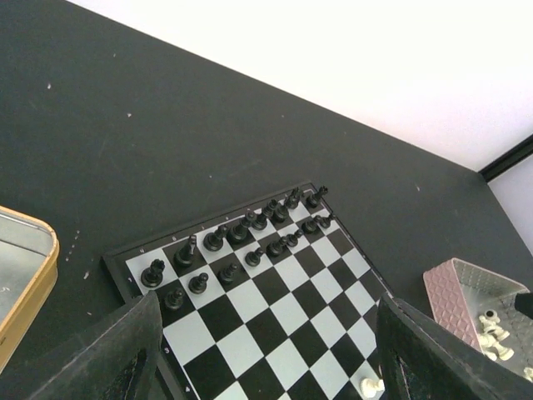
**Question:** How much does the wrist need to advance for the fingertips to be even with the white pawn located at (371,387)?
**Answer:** approximately 13.2 cm

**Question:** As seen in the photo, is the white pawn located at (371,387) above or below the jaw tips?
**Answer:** below

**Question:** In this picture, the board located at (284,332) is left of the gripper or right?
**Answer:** right

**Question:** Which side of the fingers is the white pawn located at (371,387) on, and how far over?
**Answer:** right by 9.6 cm

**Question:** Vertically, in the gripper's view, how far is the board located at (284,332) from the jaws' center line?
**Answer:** down by 16.7 cm

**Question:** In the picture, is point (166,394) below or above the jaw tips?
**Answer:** below

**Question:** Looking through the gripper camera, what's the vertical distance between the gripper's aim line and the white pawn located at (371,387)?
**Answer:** down by 22.2 cm

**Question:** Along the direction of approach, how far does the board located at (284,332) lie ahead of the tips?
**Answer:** approximately 14.7 cm

